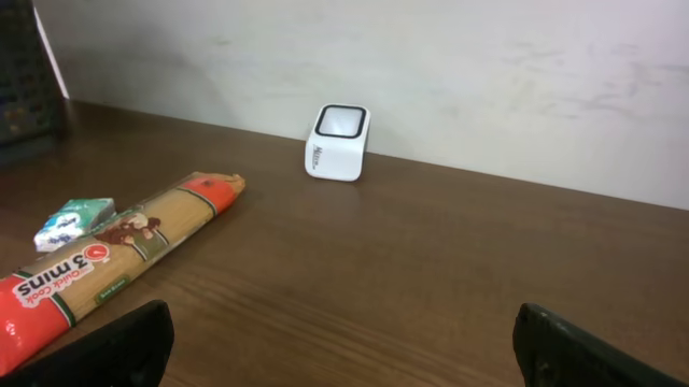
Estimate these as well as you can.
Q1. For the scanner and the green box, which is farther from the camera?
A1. The scanner.

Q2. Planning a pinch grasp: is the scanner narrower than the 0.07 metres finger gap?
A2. No.

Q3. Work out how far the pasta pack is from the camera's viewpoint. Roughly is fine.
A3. 0.32 metres.

